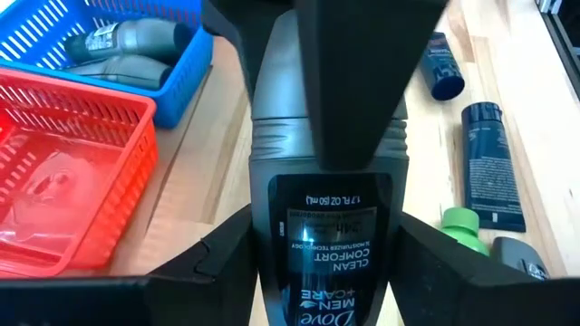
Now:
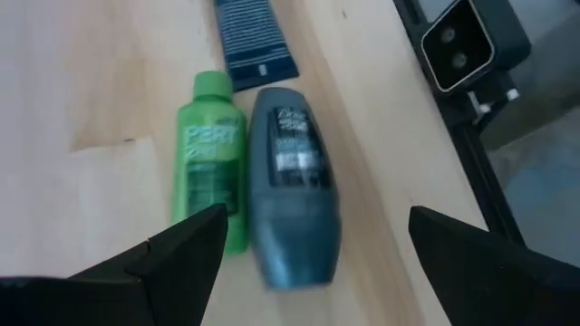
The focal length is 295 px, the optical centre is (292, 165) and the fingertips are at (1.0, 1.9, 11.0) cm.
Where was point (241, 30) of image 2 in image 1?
[485, 181]
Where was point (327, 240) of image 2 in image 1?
out of view
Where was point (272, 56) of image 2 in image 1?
[507, 209]
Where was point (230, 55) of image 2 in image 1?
[475, 198]
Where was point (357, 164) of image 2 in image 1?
out of view
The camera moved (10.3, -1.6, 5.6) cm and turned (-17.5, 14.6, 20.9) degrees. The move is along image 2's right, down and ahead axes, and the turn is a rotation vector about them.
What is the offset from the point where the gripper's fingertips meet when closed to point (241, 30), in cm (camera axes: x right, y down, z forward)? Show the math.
Match in image 1: (485, 181)
Lens distortion: small
Without the rotation = (485, 181) rotated by (17.5, -14.6, -20.9) degrees = (378, 40)
Disparity in x = 378 - 241 = 137 px
Pixels from centre = 378 - 292 = 86 px
Depth = (focal length * move right - pixels from centre * move ahead) / disparity = (295 * 10.3 - 86 * 5.6) / 137 = (3038.5 - 481.6) / 137 = 2556.9 / 137 = 18.7 cm
Right of the camera ≈ -3.3 cm
Down from the camera ≈ -8.7 cm
From the fingertips = (right, down, depth) - fingertips = (-3.3, -8.7, 18.7) - (1.0, 1.9, 11.0) = (-4.3, -10.6, 7.7) cm
Between the fingers? no
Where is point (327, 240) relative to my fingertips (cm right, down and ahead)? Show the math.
Match in image 1: out of view, so can't triangulate
Depth by eye ≈ 13.0 cm
Right of the camera = (x - centre x) * depth / focal length = (327 - 292) * 13.0 / 295 = 1.5 cm
Down from the camera = (y - centre y) * depth / focal length = (240 - 165) * 13.0 / 295 = 3.3 cm
From the fingertips = (right, down, depth) - fingertips = (1.5, 3.3, 13.0) - (1.0, 1.9, 11.0) = (0.5, 1.4, 2.0) cm
Between the fingers? no
